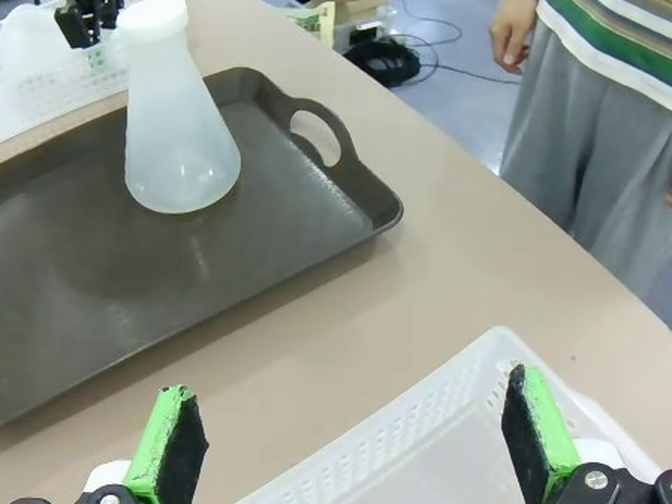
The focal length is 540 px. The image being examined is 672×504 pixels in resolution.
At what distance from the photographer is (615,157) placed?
71.3 centimetres

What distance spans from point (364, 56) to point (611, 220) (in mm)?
1724

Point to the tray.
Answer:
(45, 287)

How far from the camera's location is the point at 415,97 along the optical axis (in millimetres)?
2140

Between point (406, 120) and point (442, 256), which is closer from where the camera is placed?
point (442, 256)

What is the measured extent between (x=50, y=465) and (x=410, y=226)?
339mm

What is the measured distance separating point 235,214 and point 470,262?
200mm

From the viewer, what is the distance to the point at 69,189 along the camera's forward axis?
0.479 meters

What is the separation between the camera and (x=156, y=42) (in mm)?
347

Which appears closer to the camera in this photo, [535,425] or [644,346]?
[535,425]

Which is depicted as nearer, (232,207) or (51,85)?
(232,207)

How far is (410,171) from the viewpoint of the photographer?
50.2 cm

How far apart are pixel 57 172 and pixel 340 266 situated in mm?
308

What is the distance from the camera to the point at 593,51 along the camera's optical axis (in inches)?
24.76

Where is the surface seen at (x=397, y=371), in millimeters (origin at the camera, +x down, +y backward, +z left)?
(83, -368, -42)

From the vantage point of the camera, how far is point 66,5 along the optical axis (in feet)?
1.643

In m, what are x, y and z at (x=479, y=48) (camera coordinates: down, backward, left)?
(-0.995, -2.458, -0.695)

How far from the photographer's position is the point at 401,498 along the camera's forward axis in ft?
1.012
